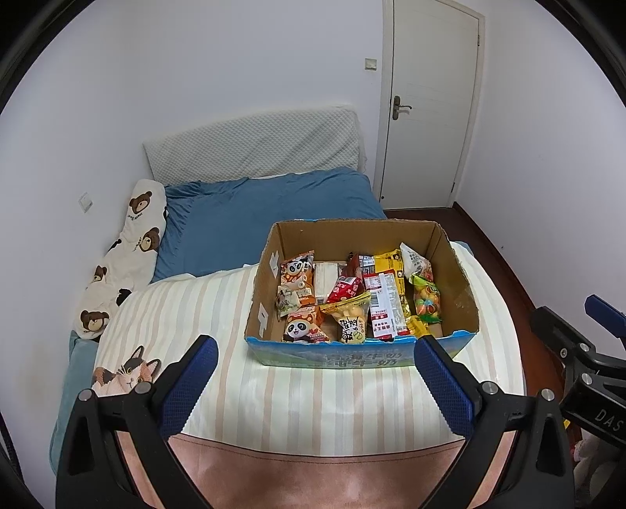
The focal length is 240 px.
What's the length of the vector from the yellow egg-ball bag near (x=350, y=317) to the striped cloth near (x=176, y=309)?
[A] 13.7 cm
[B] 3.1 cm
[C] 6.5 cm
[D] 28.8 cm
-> [D] 28.8 cm
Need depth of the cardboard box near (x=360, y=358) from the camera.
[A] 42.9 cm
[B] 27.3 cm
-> [B] 27.3 cm
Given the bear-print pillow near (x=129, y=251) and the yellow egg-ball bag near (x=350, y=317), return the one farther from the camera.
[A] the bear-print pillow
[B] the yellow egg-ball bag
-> [A] the bear-print pillow
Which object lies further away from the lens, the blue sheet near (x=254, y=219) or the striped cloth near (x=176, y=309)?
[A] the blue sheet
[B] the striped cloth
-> [A] the blue sheet
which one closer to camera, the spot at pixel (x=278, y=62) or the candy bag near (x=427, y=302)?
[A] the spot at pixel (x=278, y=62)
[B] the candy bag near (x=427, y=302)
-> [B] the candy bag near (x=427, y=302)
